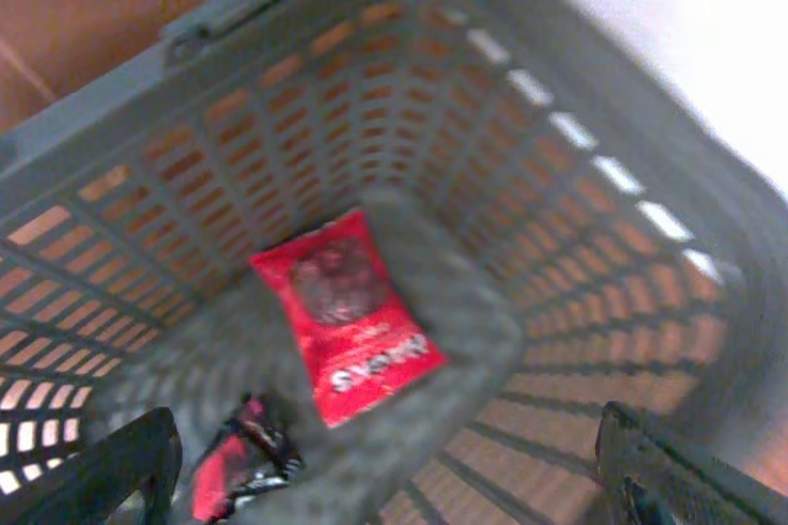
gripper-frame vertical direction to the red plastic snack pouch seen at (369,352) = Down.
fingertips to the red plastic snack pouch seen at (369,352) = 31.3 centimeters.
